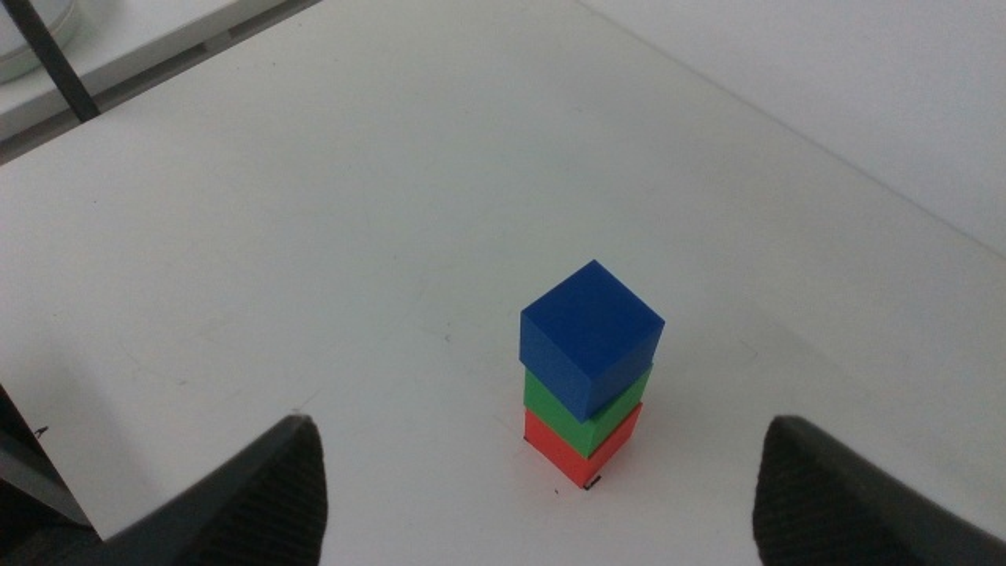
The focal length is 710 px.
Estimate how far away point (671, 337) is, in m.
0.507
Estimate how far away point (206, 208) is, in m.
0.566
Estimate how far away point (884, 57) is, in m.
0.517
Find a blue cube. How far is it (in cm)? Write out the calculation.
Location: (591, 329)
Edges: (543, 382), (631, 293)
Apparent size = sqrt((631 - 543)**2 + (382 - 293)**2) = 125 px
True size ~ 6.5 cm
Distance = focal length * true size / apparent size = 710 * 6.5 / 125 = 36.9 cm
